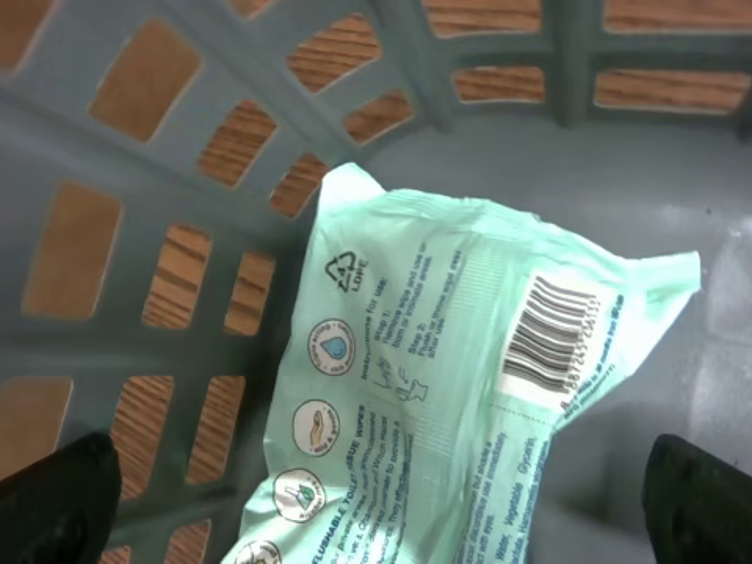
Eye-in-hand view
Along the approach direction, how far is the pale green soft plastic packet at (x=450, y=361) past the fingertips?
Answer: 1.4cm.
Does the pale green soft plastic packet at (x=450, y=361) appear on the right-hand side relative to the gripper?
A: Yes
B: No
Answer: A
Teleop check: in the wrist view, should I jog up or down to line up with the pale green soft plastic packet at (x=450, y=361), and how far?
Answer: Up 1.4cm.
